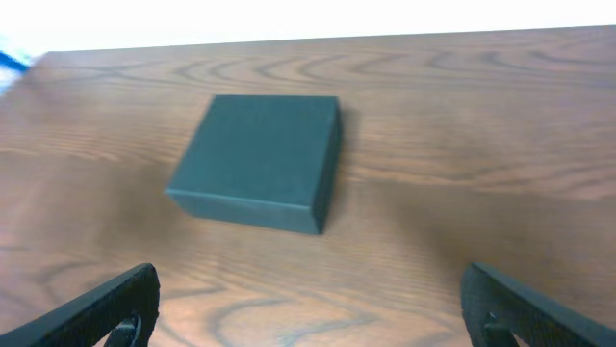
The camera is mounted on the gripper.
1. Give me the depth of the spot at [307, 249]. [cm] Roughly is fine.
42 cm from the camera.
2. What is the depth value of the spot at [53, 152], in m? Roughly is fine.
About 0.63 m.
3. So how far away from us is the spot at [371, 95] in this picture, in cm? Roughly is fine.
About 54 cm.
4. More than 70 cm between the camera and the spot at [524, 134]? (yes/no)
no
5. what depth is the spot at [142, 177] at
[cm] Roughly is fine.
Depth: 54 cm.
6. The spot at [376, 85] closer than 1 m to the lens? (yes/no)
yes
